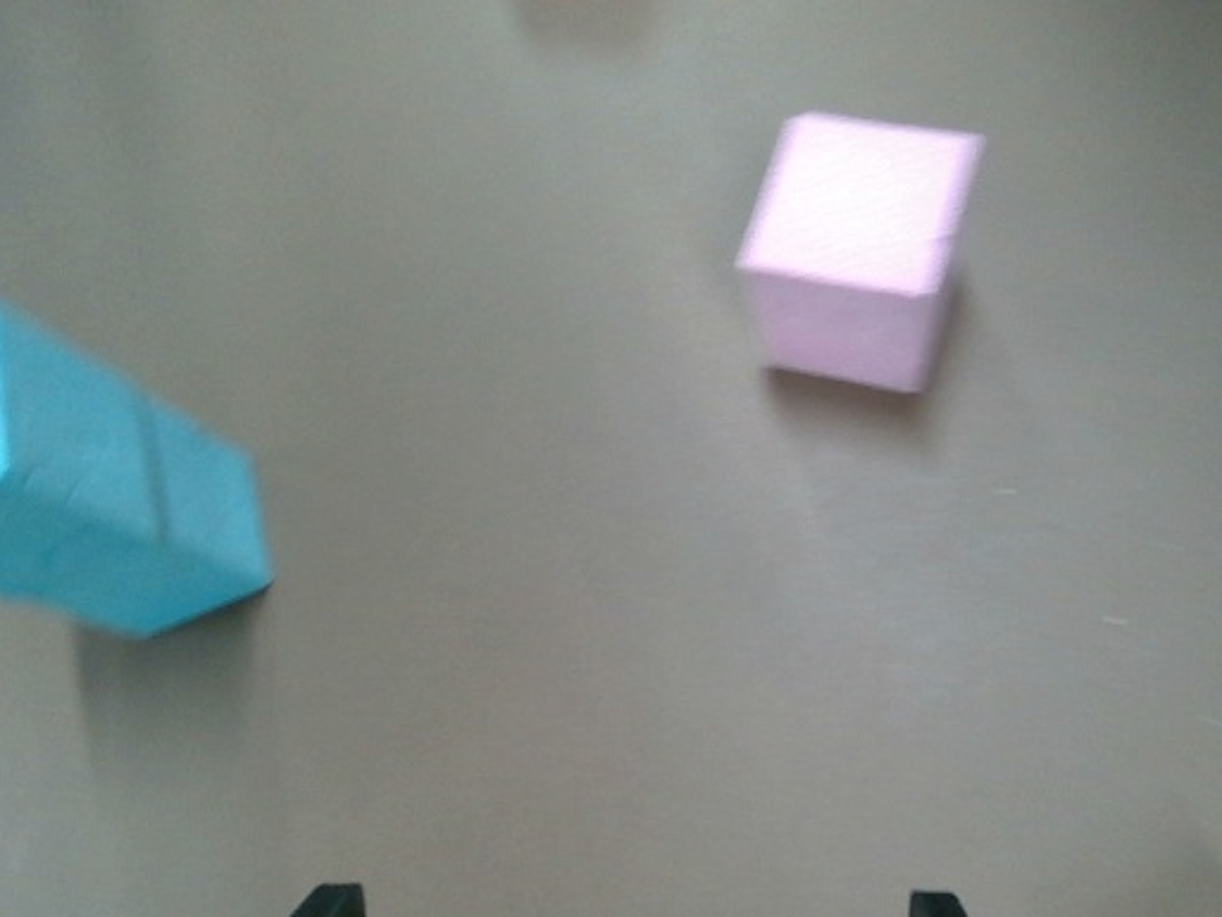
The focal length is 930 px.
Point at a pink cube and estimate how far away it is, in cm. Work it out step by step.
Pixel: (846, 260)
Edges: (822, 374), (877, 123)
Apparent size = sqrt((877 - 822)**2 + (374 - 123)**2) = 257 px
True size ~ 8.6 cm
Distance = focal length * true size / apparent size = 930 * 8.6 / 257 = 31.1 cm
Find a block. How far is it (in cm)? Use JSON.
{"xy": [94, 506], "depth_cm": 29.0}
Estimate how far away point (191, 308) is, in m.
0.42
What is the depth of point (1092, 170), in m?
0.35
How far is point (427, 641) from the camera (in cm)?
34.9
